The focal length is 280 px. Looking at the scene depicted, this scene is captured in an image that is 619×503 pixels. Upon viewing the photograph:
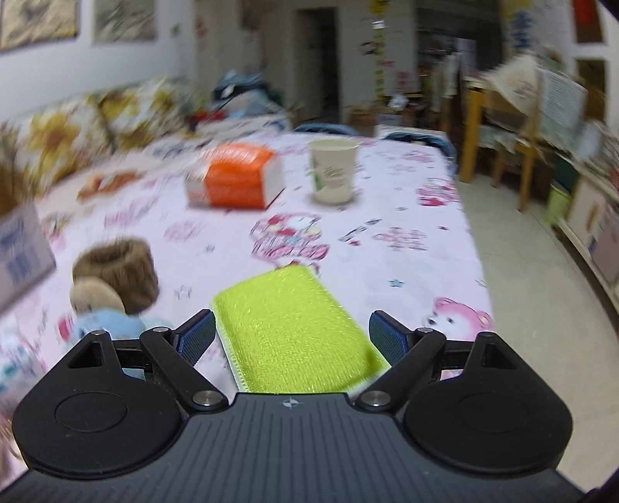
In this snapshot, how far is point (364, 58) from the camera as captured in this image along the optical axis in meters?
2.92

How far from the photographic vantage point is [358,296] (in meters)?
0.20

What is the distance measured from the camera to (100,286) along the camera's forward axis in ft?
0.57

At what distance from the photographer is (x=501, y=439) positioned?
0.04 meters

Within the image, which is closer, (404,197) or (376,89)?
(404,197)

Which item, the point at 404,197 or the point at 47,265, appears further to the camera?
the point at 404,197

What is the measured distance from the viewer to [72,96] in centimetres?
96.9

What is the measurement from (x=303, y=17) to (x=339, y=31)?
576mm

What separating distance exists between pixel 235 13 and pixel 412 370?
9.835 feet

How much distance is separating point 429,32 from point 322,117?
208.8cm

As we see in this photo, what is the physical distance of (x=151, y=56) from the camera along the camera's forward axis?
136.5cm

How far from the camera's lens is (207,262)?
25.0cm

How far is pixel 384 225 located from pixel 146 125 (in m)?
1.31

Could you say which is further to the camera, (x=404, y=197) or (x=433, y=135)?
(x=433, y=135)

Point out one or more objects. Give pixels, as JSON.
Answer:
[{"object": "sponge", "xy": [290, 329]}]

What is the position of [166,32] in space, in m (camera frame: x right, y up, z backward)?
(-0.850, 1.446, -1.394)

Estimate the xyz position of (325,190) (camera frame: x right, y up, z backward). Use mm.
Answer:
(40, 69, -343)

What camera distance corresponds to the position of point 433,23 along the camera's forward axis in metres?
2.73
